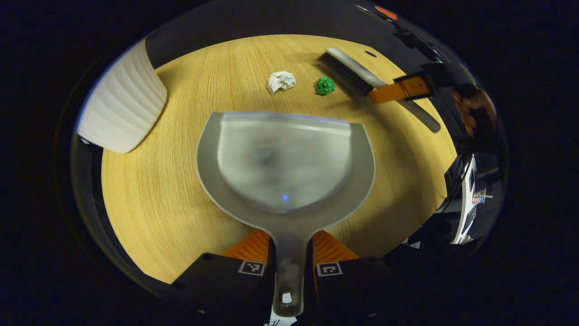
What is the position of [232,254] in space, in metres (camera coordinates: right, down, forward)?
(-0.041, 0.073, 0.080)

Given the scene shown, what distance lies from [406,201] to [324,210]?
0.20m

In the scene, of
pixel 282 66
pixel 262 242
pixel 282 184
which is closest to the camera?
pixel 262 242

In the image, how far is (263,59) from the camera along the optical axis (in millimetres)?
228

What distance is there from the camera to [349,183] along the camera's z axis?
158mm

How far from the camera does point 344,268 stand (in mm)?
60

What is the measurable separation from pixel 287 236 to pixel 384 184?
0.19 meters

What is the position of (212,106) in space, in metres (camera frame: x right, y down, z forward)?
(-0.123, -0.107, 0.191)

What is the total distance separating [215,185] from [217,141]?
0.203ft

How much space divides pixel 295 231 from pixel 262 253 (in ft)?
0.13

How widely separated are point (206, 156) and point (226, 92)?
145 mm

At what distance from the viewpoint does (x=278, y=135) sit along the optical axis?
169 millimetres

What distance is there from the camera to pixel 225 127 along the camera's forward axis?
0.535 ft

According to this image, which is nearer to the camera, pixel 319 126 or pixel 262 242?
pixel 262 242

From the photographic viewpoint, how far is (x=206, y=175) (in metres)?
0.13

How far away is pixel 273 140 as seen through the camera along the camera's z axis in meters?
0.17

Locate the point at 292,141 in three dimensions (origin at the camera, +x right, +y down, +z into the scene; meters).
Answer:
(0.004, -0.032, 0.171)

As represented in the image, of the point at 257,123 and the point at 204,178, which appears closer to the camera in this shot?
the point at 204,178

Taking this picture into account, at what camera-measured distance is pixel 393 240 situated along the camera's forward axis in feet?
0.59

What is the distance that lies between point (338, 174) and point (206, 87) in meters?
0.28

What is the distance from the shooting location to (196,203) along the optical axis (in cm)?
15.8

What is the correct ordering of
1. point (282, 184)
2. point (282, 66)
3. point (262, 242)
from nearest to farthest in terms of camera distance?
1. point (262, 242)
2. point (282, 184)
3. point (282, 66)

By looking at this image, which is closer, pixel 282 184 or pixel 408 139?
pixel 282 184
